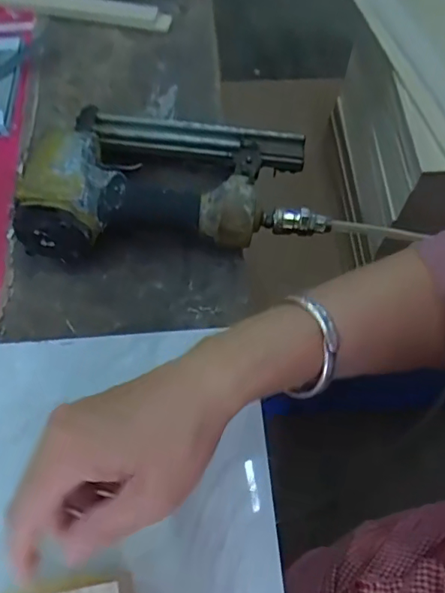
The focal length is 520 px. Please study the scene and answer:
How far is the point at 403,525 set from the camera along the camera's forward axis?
437 mm

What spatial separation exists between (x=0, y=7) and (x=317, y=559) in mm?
684

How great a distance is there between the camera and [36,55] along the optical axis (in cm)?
58.7

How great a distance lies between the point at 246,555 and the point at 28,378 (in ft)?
0.687

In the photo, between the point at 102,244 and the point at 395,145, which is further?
the point at 395,145

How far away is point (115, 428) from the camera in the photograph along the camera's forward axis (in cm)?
25.0

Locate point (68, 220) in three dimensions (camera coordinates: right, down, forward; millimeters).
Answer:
(-121, -59, 414)

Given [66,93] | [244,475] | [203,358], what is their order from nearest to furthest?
[203,358] → [244,475] → [66,93]

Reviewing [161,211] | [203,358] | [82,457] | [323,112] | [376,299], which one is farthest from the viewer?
[323,112]

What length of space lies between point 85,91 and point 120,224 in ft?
0.668

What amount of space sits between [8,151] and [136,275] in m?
0.197

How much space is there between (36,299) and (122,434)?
0.776 ft

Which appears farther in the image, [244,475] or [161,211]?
[161,211]

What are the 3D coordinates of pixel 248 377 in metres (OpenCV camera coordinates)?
(0.013, 0.042, 0.269)

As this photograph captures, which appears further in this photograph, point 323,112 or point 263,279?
point 323,112

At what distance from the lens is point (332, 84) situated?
0.935 m

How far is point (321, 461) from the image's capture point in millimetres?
984

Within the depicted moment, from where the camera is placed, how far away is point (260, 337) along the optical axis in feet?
0.903

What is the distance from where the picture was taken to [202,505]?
1.157ft

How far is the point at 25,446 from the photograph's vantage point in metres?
0.376

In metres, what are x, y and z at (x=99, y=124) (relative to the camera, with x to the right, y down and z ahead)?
(-0.114, -0.157, 0.499)

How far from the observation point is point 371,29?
0.615 metres

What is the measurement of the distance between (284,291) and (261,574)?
20.86 inches
